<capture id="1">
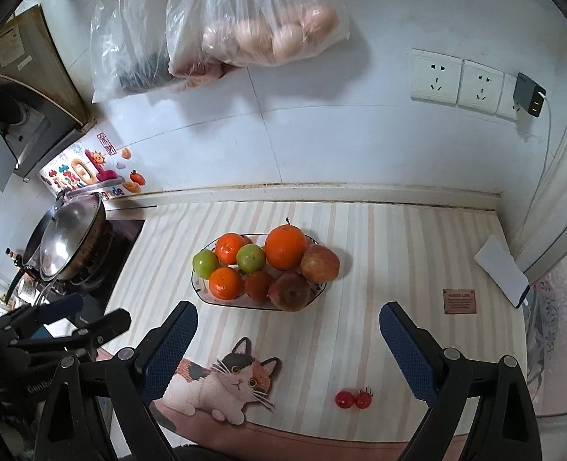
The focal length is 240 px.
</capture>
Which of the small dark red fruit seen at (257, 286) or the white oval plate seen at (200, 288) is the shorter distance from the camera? the small dark red fruit
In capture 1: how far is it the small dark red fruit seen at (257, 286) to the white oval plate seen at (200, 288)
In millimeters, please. roughly 141 millimeters
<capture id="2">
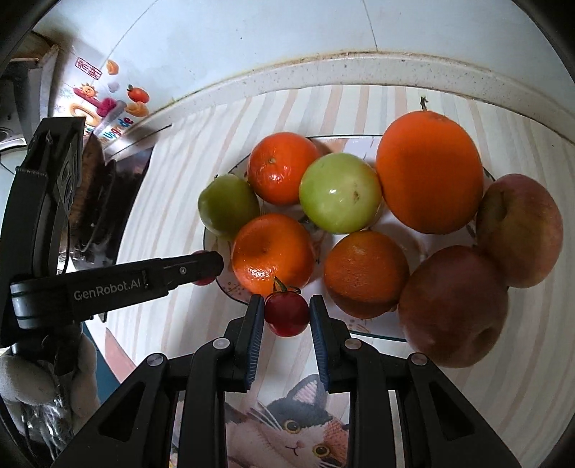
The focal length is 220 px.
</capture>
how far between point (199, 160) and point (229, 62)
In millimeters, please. roughly 161 millimeters
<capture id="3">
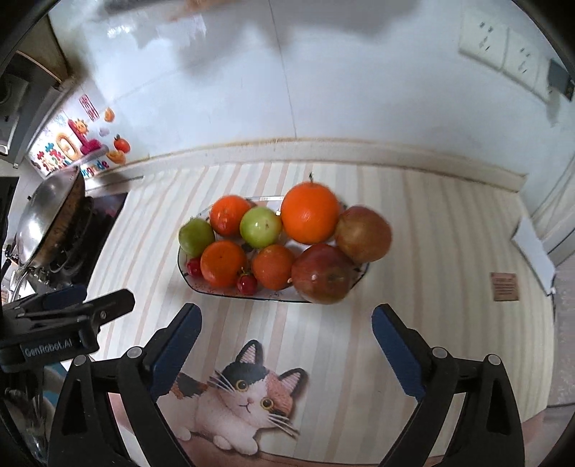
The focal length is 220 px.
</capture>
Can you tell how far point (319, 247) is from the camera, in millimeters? roughly 236 millimeters
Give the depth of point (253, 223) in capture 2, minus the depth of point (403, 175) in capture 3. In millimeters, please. -197 millimeters
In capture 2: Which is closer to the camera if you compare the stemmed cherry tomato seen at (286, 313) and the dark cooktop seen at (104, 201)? the stemmed cherry tomato
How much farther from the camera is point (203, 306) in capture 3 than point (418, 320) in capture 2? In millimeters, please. 210 millimeters
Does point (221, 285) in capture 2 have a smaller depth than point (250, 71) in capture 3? yes
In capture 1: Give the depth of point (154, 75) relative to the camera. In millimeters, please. roughly 248 millimeters
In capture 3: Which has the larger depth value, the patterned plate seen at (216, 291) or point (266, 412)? the patterned plate seen at (216, 291)
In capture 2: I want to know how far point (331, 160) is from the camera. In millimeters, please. roughly 127 millimeters
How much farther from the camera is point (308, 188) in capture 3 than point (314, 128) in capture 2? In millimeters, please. 39 millimeters
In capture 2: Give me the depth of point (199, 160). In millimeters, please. roughly 304 millimeters
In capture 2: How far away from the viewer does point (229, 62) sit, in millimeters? roughly 237 millimeters
